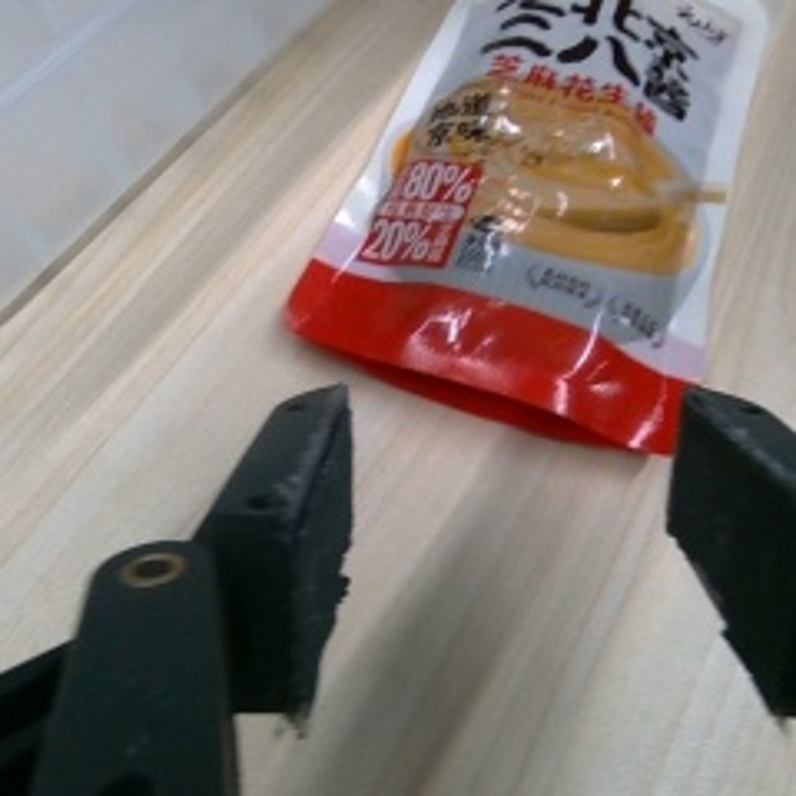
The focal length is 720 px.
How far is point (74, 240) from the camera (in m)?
0.171
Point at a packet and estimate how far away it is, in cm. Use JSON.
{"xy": [505, 273], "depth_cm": 15.1}
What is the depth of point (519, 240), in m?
0.154
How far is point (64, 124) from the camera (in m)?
0.137
